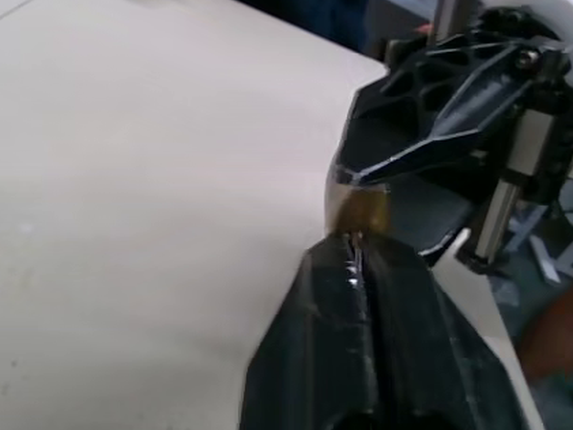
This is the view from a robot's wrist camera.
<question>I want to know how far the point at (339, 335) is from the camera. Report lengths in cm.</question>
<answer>about 6.5 centimetres</answer>
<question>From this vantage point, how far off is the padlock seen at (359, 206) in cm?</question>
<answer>about 9.6 centimetres</answer>
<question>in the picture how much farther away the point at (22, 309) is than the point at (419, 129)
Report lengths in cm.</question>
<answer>about 11.1 centimetres</answer>
